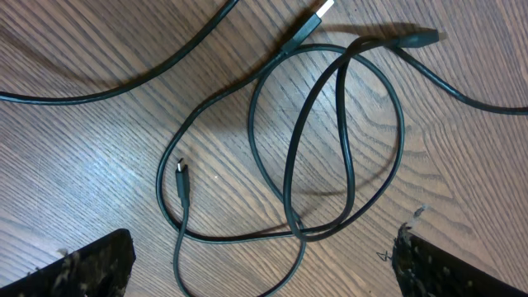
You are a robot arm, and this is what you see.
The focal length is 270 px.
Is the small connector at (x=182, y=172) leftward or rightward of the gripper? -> Left, no doubt.
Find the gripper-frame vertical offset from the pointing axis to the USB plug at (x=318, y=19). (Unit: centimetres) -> You'd move 7.2 cm up.
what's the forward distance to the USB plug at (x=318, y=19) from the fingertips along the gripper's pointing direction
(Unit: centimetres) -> The USB plug at (x=318, y=19) is 10.7 cm ahead.
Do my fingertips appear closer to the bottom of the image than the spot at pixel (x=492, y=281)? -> No.
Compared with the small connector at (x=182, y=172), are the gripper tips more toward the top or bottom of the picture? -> The gripper tips are nearer the bottom of the picture than the small connector at (x=182, y=172).
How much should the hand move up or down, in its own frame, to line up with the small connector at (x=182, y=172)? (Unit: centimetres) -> It's 3.2 cm down.
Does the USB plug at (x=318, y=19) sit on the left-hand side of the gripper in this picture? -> No
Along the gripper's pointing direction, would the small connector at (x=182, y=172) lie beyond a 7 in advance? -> No
